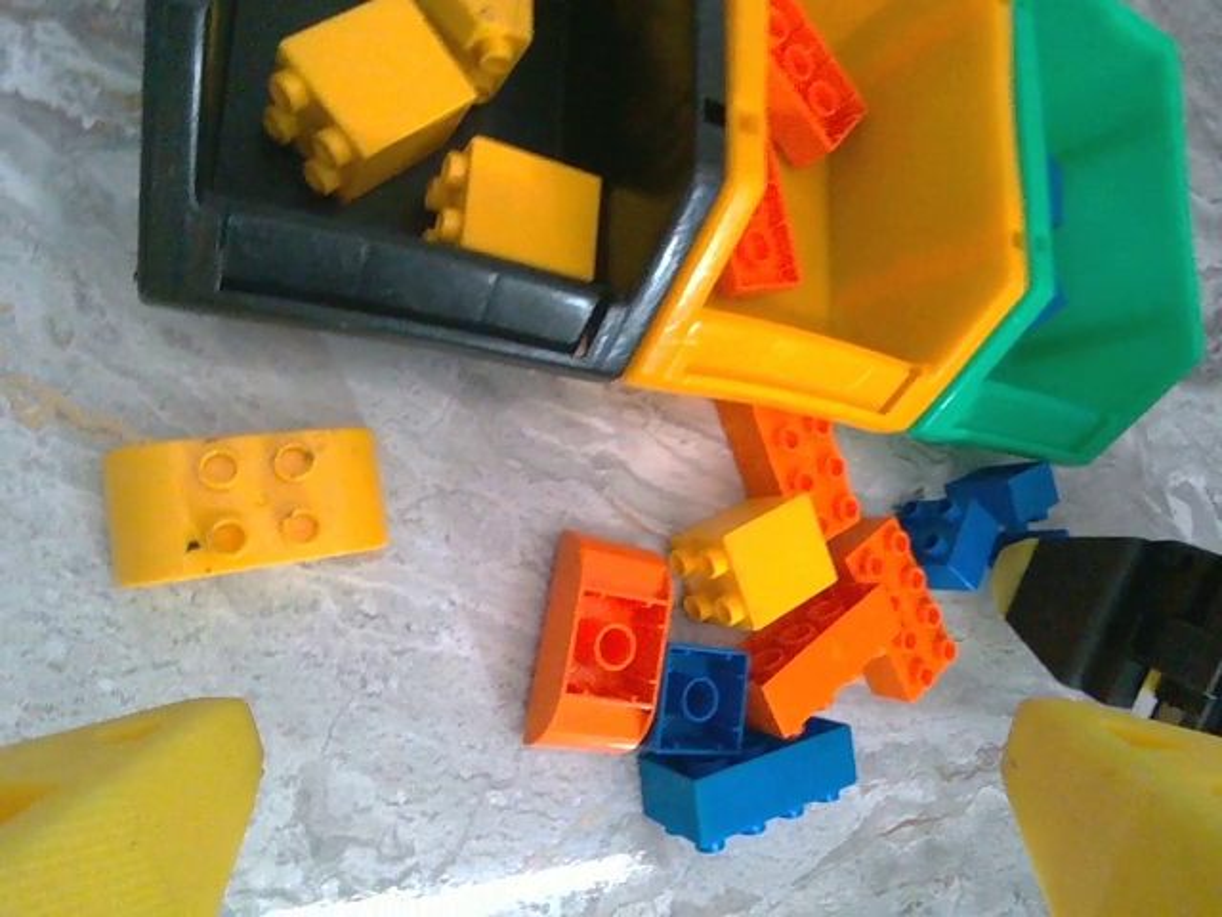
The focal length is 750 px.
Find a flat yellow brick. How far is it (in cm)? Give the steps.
Pixel: (245, 503)
Edge pixels: (236, 437), (252, 568)
Span in the image = √((252 - 236)² + (568 - 437)²) = 132 px
Real span ≈ 3.1 cm
Depth = focal length · real span / span in the image = 750 · 3.1 / 132 = 17.6 cm
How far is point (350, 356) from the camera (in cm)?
20.9
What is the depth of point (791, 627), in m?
0.262
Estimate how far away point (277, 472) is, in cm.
17.5
